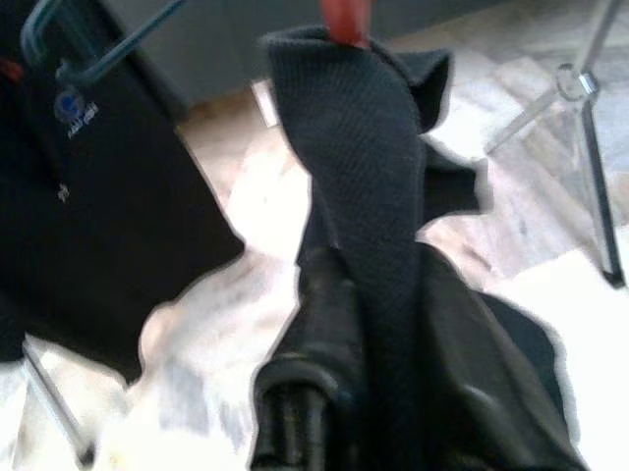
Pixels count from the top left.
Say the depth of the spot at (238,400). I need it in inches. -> approximately 31.6 in
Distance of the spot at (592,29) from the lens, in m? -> approximately 0.591 m
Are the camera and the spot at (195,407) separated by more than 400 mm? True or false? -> true
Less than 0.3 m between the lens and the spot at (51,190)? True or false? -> false
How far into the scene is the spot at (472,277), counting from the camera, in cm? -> approximately 82.6 cm
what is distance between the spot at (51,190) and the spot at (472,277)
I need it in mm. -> approximately 758 mm
